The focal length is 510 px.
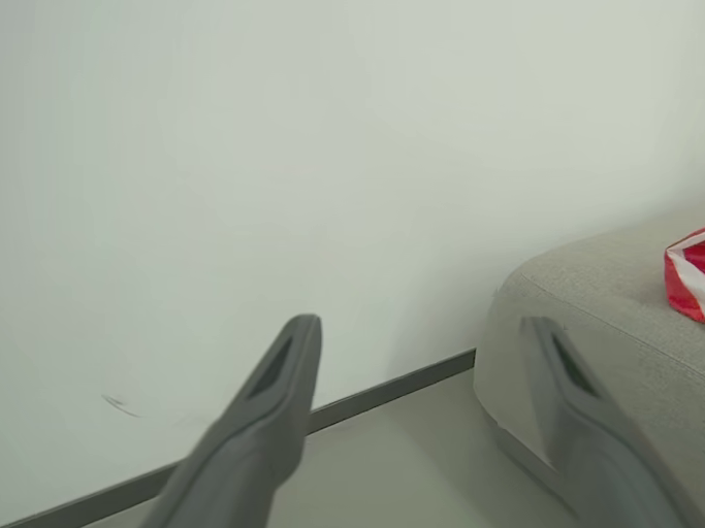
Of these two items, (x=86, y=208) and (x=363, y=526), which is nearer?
(x=86, y=208)

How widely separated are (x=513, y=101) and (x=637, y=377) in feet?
1.612

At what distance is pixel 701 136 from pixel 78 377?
128.1 centimetres

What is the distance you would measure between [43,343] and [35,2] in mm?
369

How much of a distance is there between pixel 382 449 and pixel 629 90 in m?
0.804

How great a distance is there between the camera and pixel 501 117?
0.796 meters

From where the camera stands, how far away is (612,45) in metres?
0.838

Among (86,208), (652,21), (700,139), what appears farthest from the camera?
(700,139)

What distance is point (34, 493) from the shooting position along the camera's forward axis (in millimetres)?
701

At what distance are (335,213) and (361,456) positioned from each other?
40.3 cm

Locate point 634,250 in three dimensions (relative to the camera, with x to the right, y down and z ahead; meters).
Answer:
(0.387, -0.021, 0.641)

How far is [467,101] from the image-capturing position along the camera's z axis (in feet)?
2.487

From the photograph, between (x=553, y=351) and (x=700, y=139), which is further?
(x=700, y=139)

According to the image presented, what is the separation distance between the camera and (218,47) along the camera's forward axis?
1.985ft

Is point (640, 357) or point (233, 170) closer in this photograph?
point (640, 357)

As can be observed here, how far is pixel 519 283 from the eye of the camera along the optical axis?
2.184 feet

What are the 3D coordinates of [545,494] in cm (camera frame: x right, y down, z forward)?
(29.7, 35.9, 71.8)

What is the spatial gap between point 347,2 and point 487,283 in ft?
1.727

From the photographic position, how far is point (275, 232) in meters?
0.713

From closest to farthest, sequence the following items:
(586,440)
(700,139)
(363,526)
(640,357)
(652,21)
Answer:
(586,440) → (640,357) → (363,526) → (652,21) → (700,139)

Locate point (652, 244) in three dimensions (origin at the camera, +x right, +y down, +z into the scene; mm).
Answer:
(418, -28, 646)

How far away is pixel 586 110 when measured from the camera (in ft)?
2.843

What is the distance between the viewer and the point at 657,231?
69.8 cm
